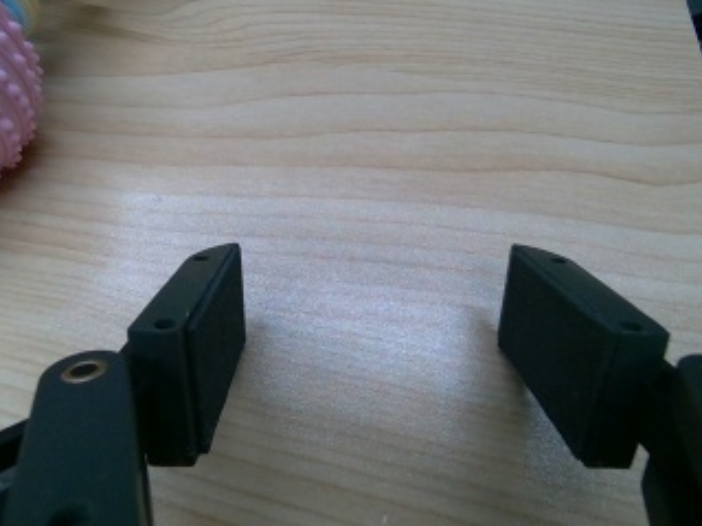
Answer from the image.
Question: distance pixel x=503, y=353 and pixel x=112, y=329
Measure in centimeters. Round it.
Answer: ~9 centimeters

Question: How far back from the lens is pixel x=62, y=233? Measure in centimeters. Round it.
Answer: The depth is 12 centimeters.

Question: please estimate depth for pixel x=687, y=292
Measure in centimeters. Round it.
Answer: About 11 centimeters.

